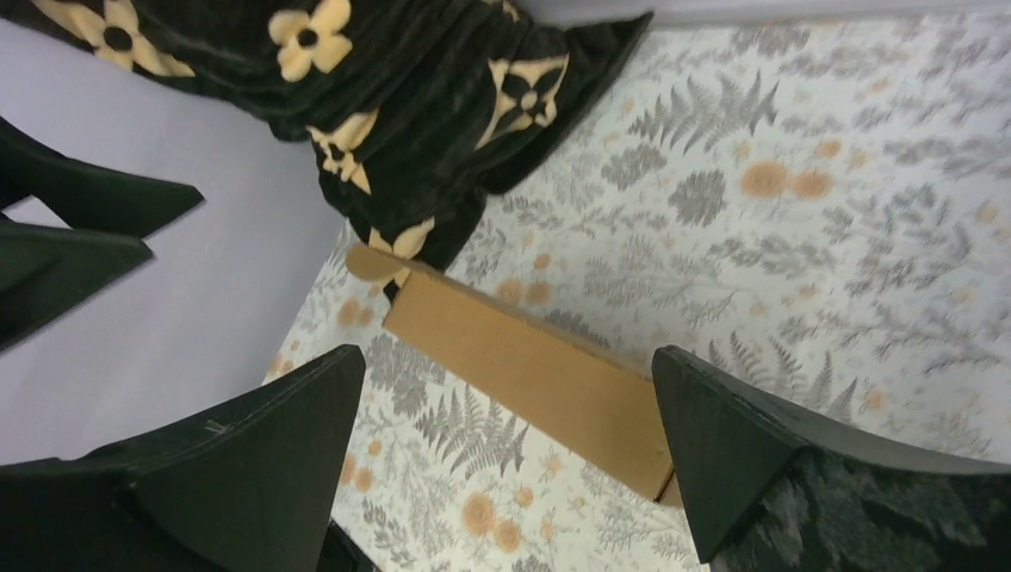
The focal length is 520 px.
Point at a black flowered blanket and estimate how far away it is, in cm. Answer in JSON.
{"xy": [433, 89], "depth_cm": 58.7}
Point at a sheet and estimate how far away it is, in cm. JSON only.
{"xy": [760, 221], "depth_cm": 47.0}
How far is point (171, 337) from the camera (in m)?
0.754
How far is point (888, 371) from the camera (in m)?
0.378
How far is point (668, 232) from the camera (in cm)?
51.7
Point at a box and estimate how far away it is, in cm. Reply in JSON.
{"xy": [566, 384], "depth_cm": 31.3}
